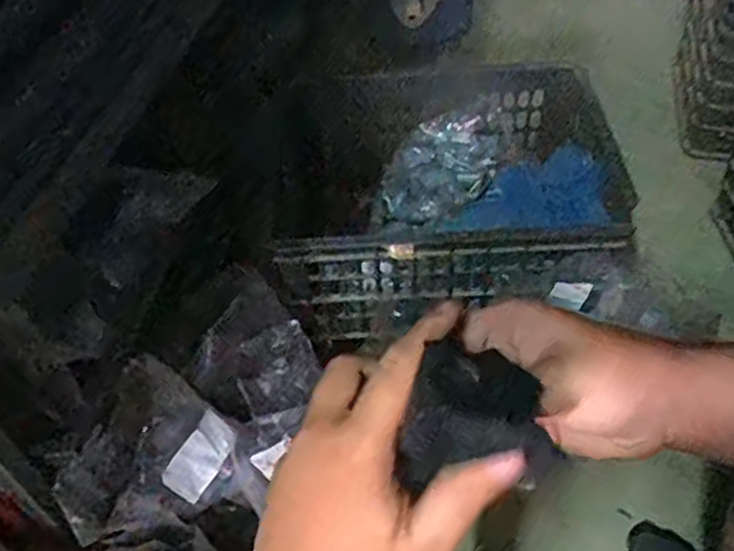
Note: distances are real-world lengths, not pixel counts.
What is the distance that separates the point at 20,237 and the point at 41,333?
3.78 inches

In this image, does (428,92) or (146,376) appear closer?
(146,376)

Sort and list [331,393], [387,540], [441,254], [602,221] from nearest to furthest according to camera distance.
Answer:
[387,540], [331,393], [441,254], [602,221]

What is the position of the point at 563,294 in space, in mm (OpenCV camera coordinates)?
(255, 24, 904)

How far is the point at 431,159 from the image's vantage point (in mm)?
1080

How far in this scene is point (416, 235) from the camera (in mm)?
1105

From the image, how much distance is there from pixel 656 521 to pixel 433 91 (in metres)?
0.68

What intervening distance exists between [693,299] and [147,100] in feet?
2.23

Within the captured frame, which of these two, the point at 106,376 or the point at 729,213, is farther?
the point at 729,213

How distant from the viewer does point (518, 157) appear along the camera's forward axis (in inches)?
45.33

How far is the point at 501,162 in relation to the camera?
112.8 cm

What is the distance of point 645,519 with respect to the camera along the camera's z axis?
0.84m

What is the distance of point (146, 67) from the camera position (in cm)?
83.8

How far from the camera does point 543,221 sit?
1072 millimetres

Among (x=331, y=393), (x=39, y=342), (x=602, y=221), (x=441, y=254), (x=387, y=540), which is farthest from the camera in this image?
(x=602, y=221)

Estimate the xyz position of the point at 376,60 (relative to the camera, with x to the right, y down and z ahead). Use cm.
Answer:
(1.5, -32.7, 107.4)

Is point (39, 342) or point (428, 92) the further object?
point (428, 92)

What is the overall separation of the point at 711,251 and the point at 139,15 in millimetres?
932

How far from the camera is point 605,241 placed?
82.3cm

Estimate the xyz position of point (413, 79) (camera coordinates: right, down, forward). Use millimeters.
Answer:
(71, -303, 1085)

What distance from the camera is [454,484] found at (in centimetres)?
28.7

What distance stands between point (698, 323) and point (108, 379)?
2.152 ft

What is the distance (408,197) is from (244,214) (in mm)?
310
